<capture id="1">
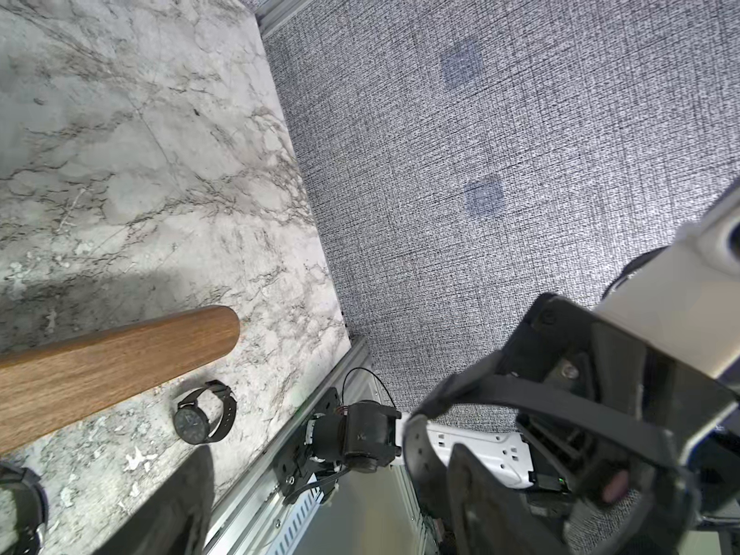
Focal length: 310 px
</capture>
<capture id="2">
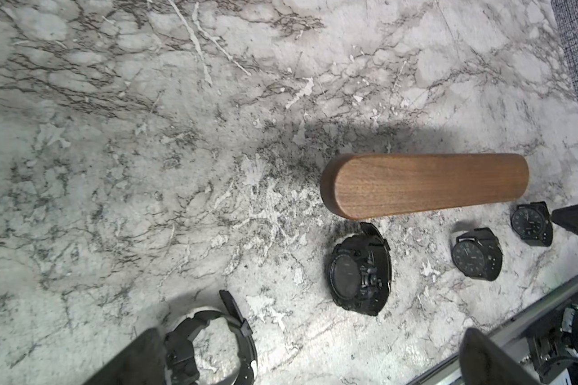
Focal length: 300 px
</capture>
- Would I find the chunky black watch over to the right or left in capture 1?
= left
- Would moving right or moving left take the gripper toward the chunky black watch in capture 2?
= right
